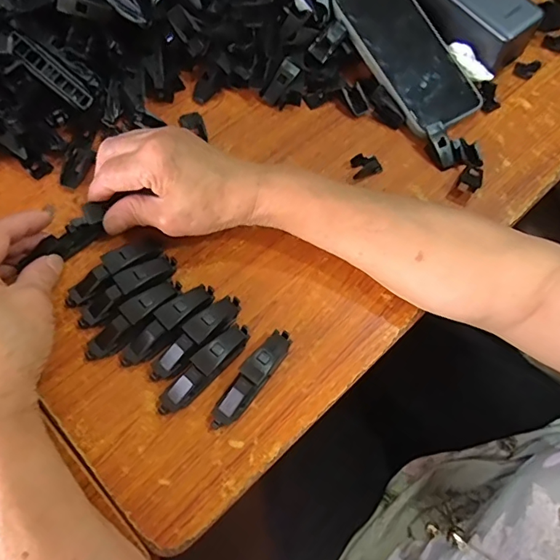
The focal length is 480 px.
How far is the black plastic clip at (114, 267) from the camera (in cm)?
36.3
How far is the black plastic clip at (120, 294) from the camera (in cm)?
35.9
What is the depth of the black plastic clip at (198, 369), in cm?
33.8
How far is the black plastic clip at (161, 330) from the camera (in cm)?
34.9
